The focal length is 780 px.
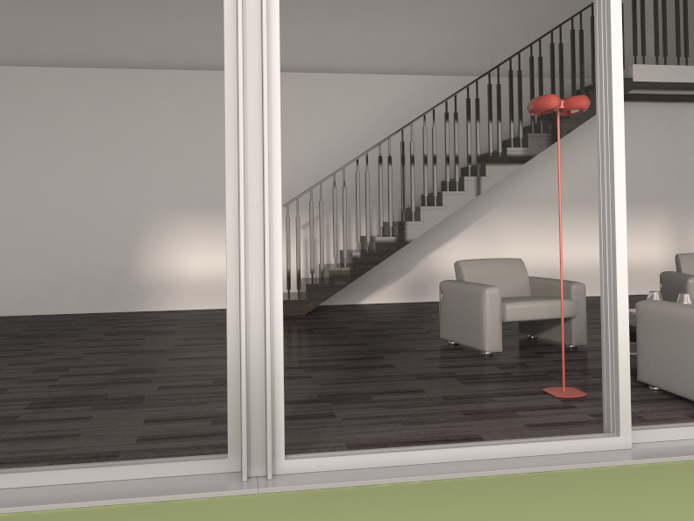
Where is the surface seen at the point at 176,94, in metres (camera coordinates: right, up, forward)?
(-2.14, 2.08, 9.66)

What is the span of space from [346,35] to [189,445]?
829cm

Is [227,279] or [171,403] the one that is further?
[171,403]

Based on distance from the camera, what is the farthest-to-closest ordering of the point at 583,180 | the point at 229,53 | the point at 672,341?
the point at 583,180 > the point at 672,341 > the point at 229,53

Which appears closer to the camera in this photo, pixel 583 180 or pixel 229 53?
pixel 229 53

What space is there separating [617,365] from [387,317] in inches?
204

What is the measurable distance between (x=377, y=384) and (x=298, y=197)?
4.23m

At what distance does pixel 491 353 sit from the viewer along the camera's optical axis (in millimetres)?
6147

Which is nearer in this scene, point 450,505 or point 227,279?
point 450,505

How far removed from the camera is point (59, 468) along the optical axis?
10.5 ft

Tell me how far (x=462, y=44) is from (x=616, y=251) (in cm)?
841

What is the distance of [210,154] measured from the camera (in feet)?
32.0

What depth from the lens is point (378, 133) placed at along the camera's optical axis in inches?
397

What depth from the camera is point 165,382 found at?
5.29m

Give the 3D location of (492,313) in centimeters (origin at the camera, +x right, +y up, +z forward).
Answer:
(113, -41, 605)

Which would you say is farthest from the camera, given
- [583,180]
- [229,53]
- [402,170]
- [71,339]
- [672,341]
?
[583,180]

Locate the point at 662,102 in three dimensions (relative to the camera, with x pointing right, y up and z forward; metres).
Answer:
(4.43, 2.21, 10.65)

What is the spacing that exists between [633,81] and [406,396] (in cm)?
658

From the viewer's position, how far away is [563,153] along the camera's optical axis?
10.5 metres

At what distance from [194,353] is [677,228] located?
745 cm

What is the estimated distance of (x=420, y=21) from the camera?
11127 mm

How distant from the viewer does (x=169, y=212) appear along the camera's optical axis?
971 centimetres

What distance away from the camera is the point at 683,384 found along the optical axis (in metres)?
4.38
